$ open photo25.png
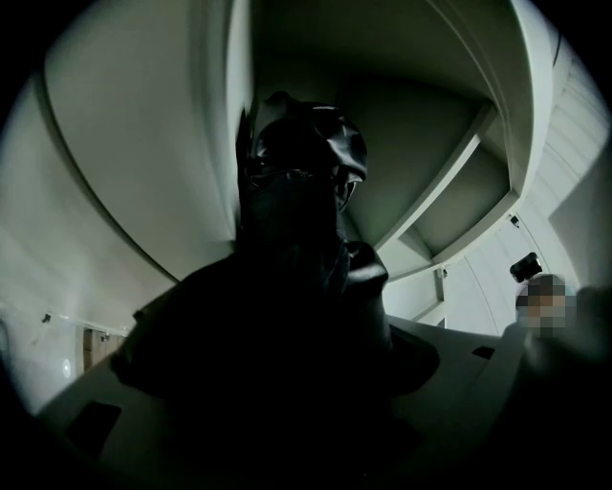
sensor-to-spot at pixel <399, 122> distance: 5.9 inches
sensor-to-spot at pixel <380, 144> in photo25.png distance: 7.6 inches
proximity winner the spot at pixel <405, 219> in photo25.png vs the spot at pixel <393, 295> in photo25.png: the spot at pixel <405, 219> in photo25.png
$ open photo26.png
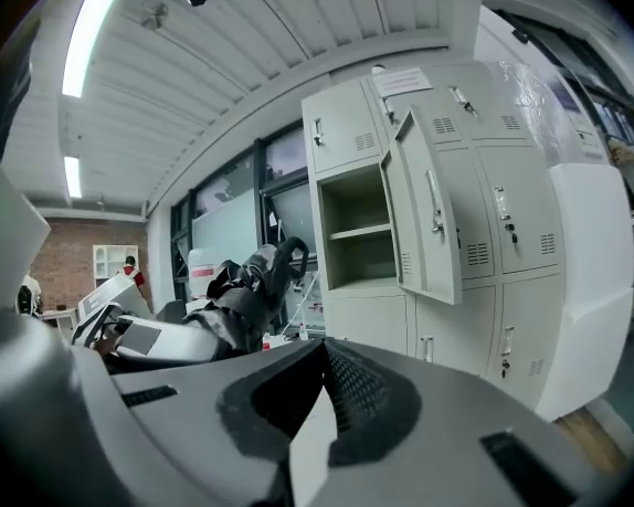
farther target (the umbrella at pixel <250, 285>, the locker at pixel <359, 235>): the locker
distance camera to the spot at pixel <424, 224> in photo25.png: 12.7 inches
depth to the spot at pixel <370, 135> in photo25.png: 8.2 inches
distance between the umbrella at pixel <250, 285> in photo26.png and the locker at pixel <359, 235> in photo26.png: 20.4 inches
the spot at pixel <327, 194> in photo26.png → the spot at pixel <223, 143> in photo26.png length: 78.1 inches
